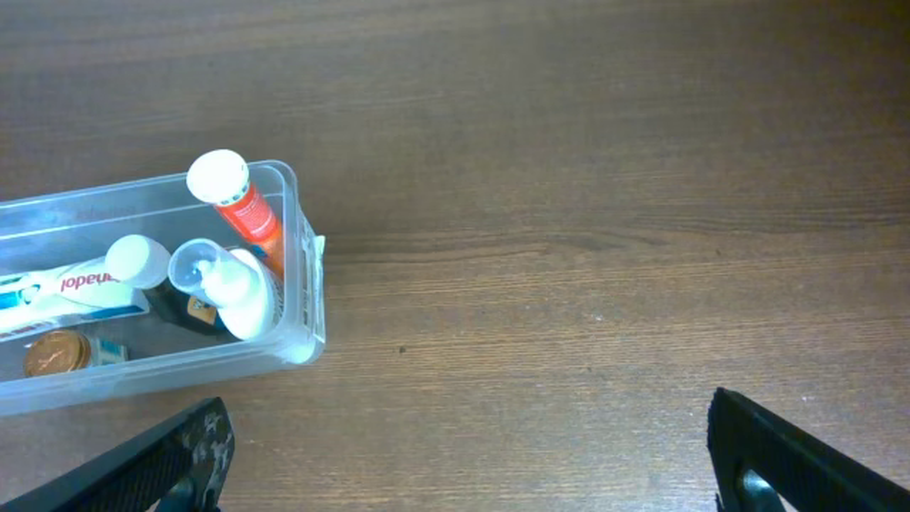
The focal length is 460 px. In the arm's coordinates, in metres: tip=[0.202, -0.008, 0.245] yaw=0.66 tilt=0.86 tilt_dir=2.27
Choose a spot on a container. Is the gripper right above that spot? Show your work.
Container: pixel (61, 228)
Spot straight below the gripper: (468, 453)
Offset right in the picture ≈ -0.304 m
Offset up in the picture ≈ 0.150 m
Picture right, in the arm's axes = (cos(yaw), sin(yaw)) = (cos(0.66), sin(0.66)) = (0.790, 0.613)
Picture up, in the arm's axes = (-sin(yaw), cos(yaw)) = (-0.613, 0.790)
Move = offset right × picture right + offset up × picture up = -0.304 × (0.790, 0.613) + 0.150 × (-0.613, 0.790) = (-0.332, -0.068) m
Target = tip + move = (0.202, -0.008) + (-0.332, -0.068) = (-0.130, -0.076) m
Length of the move = √((-0.332)² + (-0.068)²) = 0.339 m
Lined up (within 0.02 m)? 0.339 ≥ 0.02, so no
